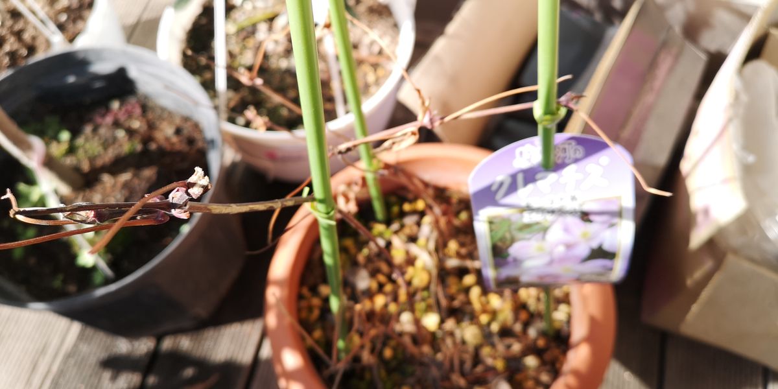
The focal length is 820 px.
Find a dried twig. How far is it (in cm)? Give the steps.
Location: (610, 143)
Edge pixels: (564, 96), (665, 196)
Span in pixels = sqrt((665 - 564)**2 + (196 - 96)**2) = 142 px
True span ~ 6.3 cm
Depth = focal length * true span / span in pixels = 820 * 6.3 / 142 = 36.4 cm
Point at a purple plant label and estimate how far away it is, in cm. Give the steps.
Location: (554, 213)
Edge pixels: (474, 225), (633, 199)
Span in pixels = sqrt((633 - 474)**2 + (225 - 199)**2) = 161 px
True span ~ 8.2 cm
Depth = focal length * true span / span in pixels = 820 * 8.2 / 161 = 41.8 cm
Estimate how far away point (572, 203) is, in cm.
41.1
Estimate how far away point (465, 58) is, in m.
0.589
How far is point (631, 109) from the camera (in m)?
0.605
